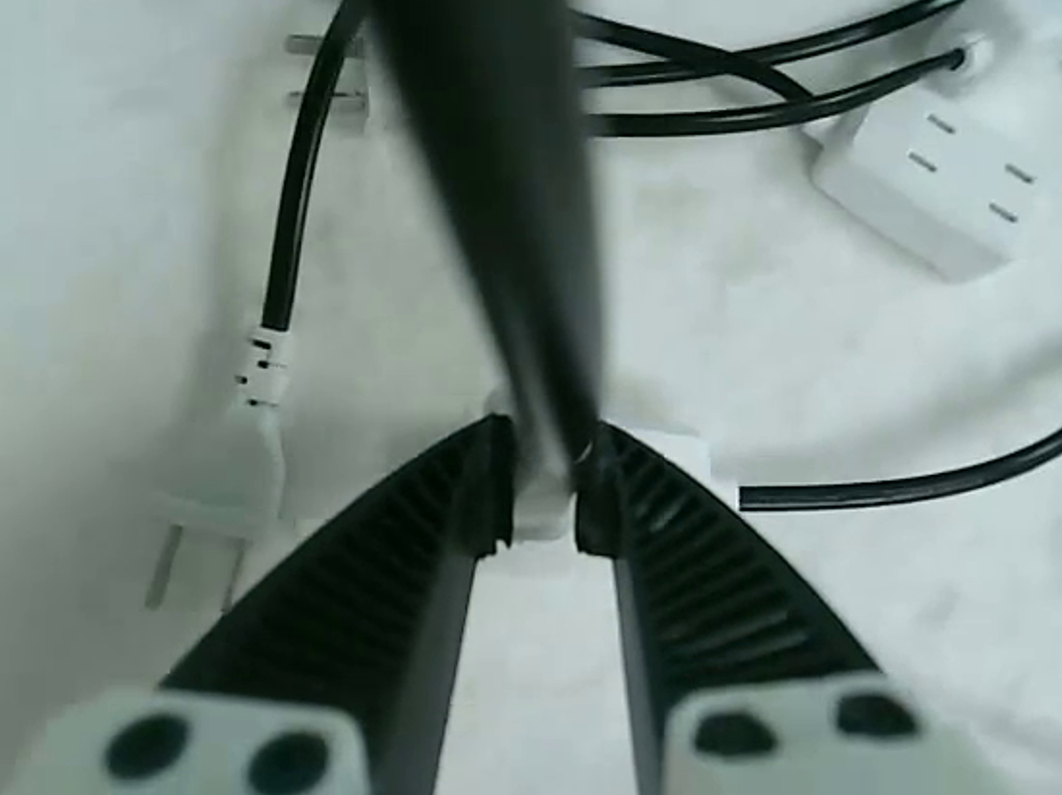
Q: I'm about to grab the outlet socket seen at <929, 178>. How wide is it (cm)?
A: 3.4 cm
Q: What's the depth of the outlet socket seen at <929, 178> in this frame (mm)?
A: 201 mm
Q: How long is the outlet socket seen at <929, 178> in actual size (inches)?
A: 1.9 in
